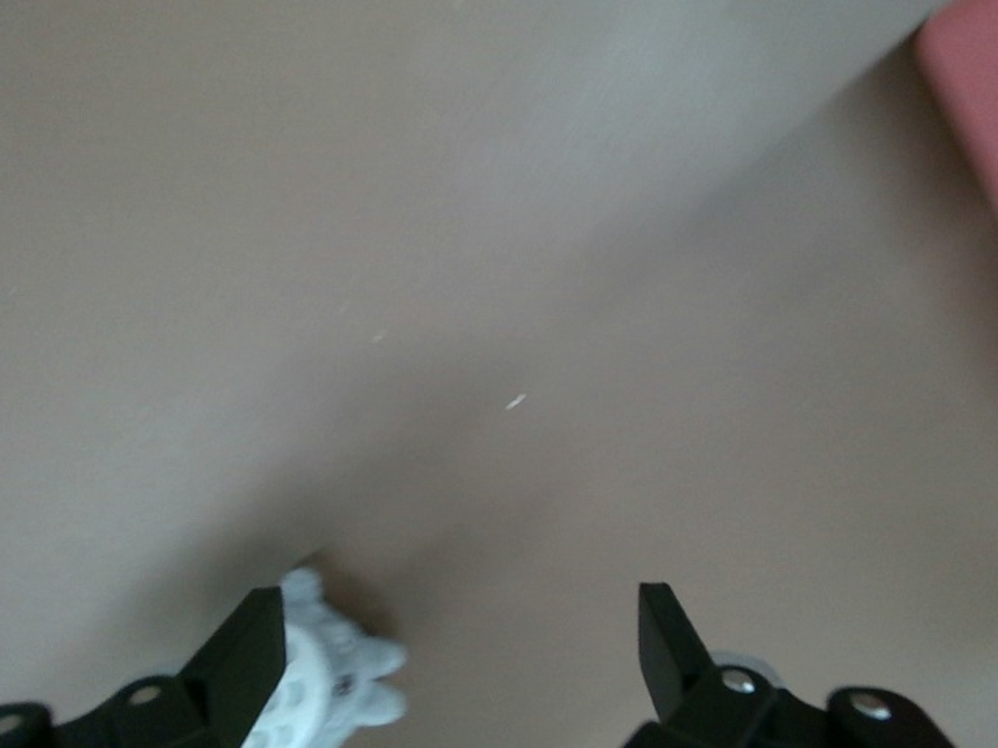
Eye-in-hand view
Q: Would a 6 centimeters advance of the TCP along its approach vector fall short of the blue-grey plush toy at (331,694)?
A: yes
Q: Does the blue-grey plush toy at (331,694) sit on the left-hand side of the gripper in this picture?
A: yes
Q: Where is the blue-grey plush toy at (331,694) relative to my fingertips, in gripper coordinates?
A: left by 7.8 centimeters; down by 12.5 centimeters; forward by 13.9 centimeters
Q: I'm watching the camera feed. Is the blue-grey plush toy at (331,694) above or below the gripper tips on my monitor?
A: below
